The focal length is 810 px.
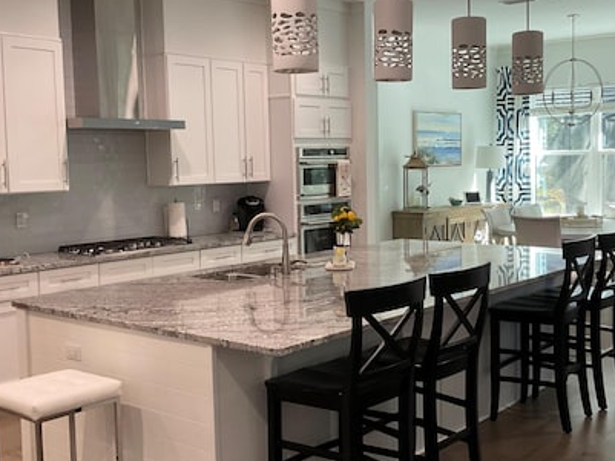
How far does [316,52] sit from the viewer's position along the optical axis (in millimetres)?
3369

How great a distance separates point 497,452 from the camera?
397 centimetres

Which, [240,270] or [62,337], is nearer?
[62,337]

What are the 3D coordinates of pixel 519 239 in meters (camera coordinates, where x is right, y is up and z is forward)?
(1.93, -0.08, 7.25)

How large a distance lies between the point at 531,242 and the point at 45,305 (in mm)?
4729

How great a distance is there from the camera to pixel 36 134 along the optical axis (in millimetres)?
5298

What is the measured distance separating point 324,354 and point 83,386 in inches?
38.2

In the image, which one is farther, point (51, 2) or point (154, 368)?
point (51, 2)

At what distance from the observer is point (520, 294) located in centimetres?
479

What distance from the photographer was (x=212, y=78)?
6.37 meters

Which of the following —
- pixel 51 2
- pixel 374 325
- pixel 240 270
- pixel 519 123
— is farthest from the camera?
pixel 519 123

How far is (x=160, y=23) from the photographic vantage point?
237 inches

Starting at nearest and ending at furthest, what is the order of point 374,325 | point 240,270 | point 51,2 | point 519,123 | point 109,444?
point 374,325, point 109,444, point 240,270, point 51,2, point 519,123

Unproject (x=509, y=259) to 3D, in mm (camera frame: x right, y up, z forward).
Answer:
(1203, -173, 4732)

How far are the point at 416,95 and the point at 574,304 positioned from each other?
16.3 ft

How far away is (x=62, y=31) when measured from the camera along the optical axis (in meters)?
5.87

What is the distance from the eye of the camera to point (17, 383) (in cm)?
316

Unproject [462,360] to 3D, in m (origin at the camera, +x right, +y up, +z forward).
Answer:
(0.67, -0.57, 3.47)

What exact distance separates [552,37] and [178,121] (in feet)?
18.3

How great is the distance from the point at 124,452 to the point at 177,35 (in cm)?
363

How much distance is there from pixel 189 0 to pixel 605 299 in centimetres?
373

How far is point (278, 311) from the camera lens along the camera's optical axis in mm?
3242
